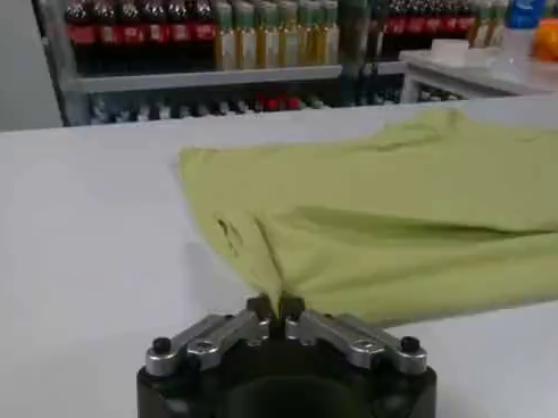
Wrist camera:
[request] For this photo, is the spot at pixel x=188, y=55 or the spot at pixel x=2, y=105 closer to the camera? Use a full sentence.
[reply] Weighing the spot at pixel x=188, y=55 against the spot at pixel x=2, y=105 for camera distance, the nearer is the spot at pixel x=188, y=55.
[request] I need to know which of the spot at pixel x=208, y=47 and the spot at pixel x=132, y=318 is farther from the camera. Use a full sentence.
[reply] Of the spot at pixel x=208, y=47 and the spot at pixel x=132, y=318, the more distant from the viewpoint is the spot at pixel x=208, y=47.
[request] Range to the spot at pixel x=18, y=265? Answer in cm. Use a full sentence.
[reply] The z-distance from the camera to the spot at pixel x=18, y=265 is 24.1 cm.
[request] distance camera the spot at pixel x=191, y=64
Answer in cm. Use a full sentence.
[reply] The picture puts the spot at pixel x=191, y=64 at a depth of 119.2 cm.
